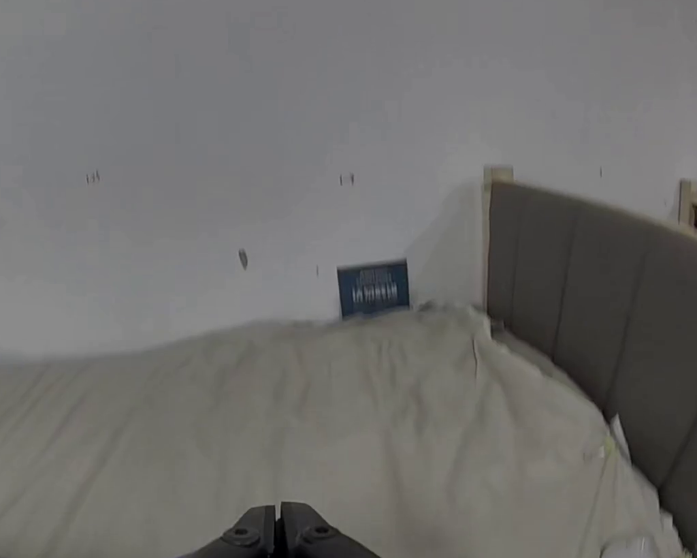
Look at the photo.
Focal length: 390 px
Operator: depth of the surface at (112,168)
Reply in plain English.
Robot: Approximately 80.0 centimeters.
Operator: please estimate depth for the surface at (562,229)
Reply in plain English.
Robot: The camera is 56.9 centimeters from the surface at (562,229).
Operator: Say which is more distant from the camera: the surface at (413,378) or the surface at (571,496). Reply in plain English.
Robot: It would be the surface at (413,378).
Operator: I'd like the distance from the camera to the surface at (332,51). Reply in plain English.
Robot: Roughly 80.2 centimeters.
